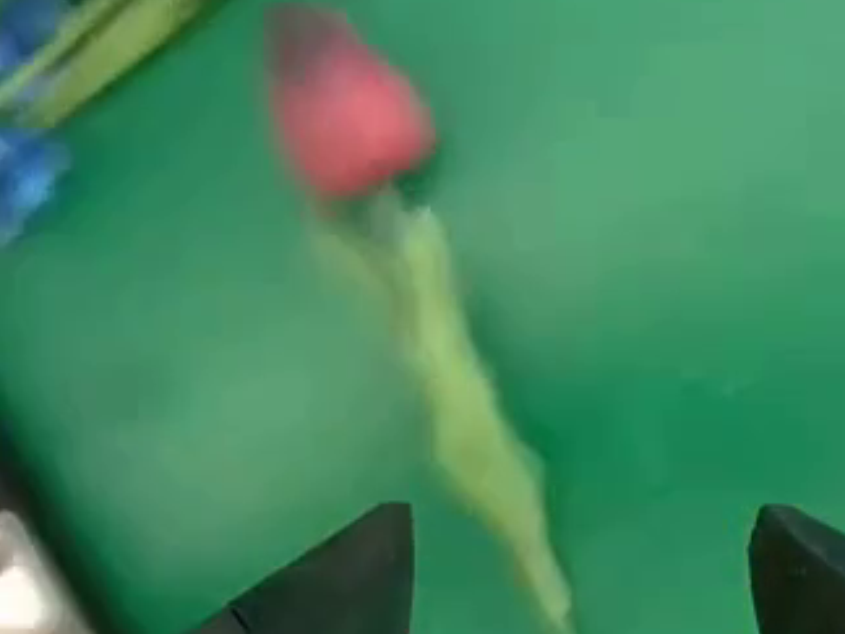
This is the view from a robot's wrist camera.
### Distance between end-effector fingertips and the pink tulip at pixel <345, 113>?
14.3 cm.

